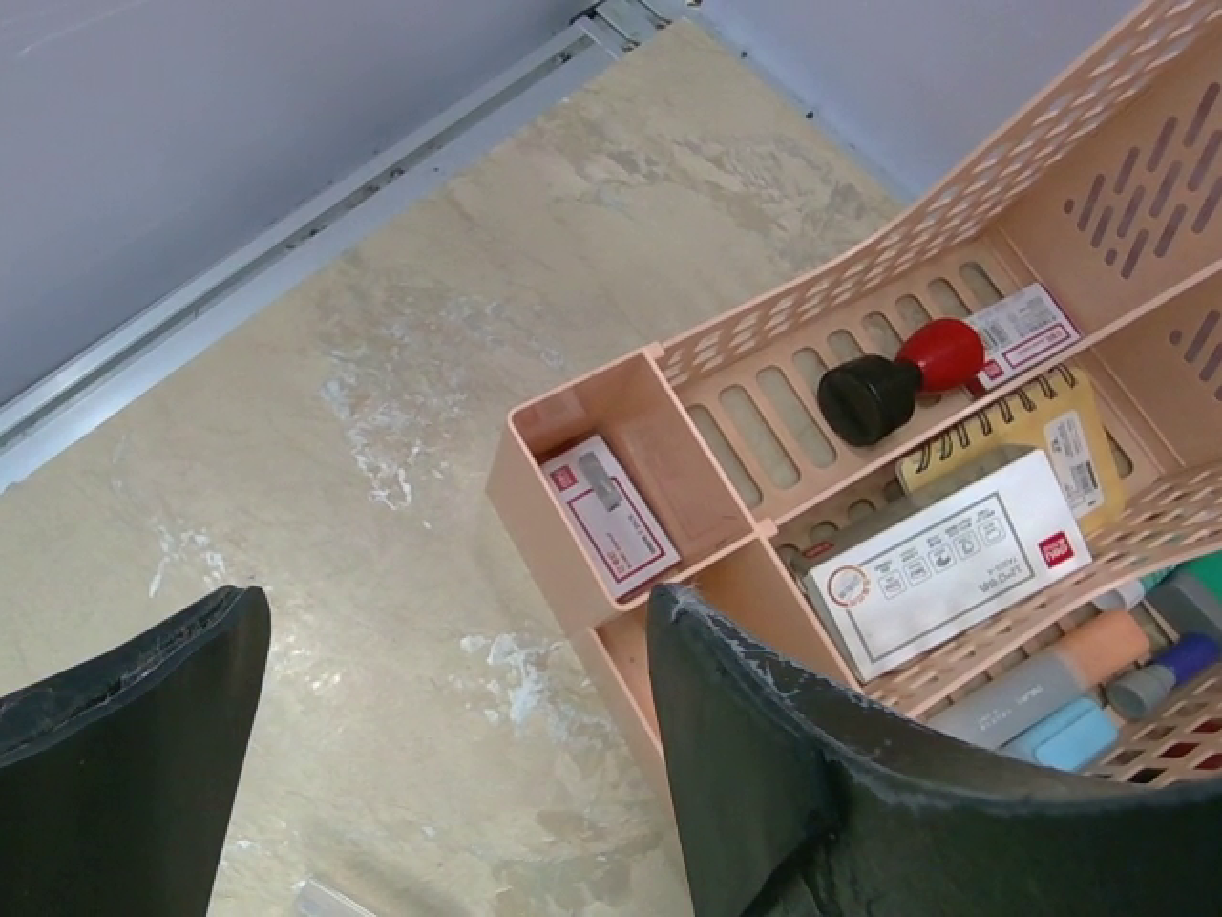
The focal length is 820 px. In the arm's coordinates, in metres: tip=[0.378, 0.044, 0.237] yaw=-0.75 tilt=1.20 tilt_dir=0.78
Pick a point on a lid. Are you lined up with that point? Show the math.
Lid: at (869, 386)
Going straight down, the gripper lands at: (416, 706)
Offset right in the image ≈ 0.201 m
Offset up in the image ≈ 0.139 m
Image right, in the arm's axes = (cos(yaw), sin(yaw)) = (cos(-0.75), sin(-0.75)) = (0.732, -0.682)
Image up, in the arm's axes = (-sin(yaw), cos(yaw)) = (0.682, 0.732)
Move = offset right * image right + offset up * image up = 0.201 * (0.732, -0.682) + 0.139 * (0.682, 0.732) = (0.242, -0.035) m
Target = tip + move = (0.378, 0.044) + (0.242, -0.035) = (0.620, 0.009) m
Distance to move = sqrt(0.242^2 + (-0.035)^2) = 0.245 m
Lined up (within 0.02 m)? 0.245 >= 0.02, so no
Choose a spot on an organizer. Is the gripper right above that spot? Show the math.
Organizer: at (1117, 201)
Going straight down, the gripper lands at: (416, 706)
Offset right in the image ≈ 0.315 m
Offset up in the image ≈ 0.224 m
Image right, in the arm's axes = (cos(yaw), sin(yaw)) = (cos(-0.75), sin(-0.75)) = (0.732, -0.682)
Image up, in the arm's axes = (-sin(yaw), cos(yaw)) = (0.682, 0.732)
Move = offset right * image right + offset up * image up = 0.315 * (0.732, -0.682) + 0.224 * (0.682, 0.732) = (0.383, -0.051) m
Target = tip + move = (0.378, 0.044) + (0.383, -0.051) = (0.761, -0.007) m
Distance to move = sqrt(0.383^2 + (-0.051)^2) = 0.386 m
Lined up (within 0.02 m)? 0.386 >= 0.02, so no
